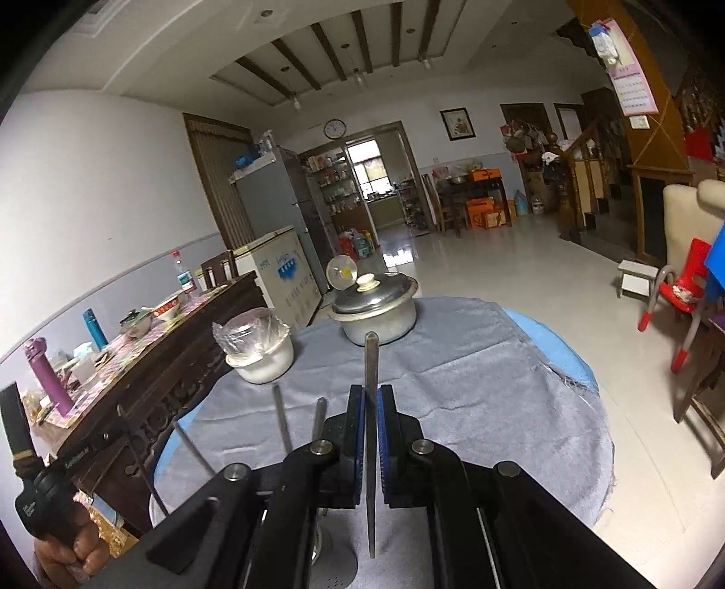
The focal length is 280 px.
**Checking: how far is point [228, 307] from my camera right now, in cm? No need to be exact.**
88 centimeters.

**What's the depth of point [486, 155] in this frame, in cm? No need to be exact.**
377 centimeters.

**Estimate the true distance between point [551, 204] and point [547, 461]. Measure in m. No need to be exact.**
4.76 meters.

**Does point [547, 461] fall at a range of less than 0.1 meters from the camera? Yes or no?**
No.

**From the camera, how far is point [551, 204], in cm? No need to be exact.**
353 centimeters.

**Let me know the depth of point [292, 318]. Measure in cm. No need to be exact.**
212 centimeters.

